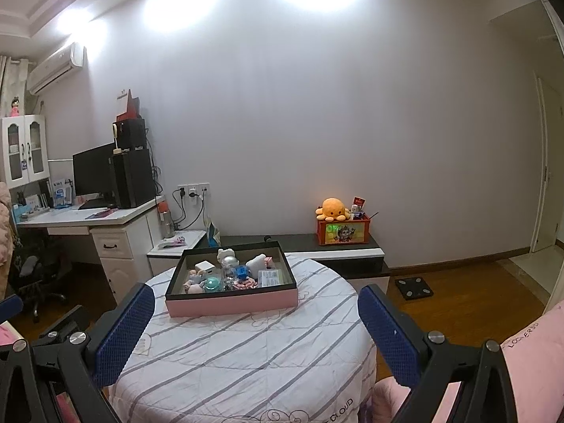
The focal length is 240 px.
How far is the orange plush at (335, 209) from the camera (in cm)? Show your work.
Real span ≈ 19.3 cm
Endpoints: (316, 209), (347, 209)
Span in pixels = 347 - 316 = 31 px
Depth = focal length · real span / span in pixels = 240 · 19.3 / 31 = 149.4 cm
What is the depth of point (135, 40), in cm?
139.7
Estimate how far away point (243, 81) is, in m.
1.43
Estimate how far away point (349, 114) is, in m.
1.41
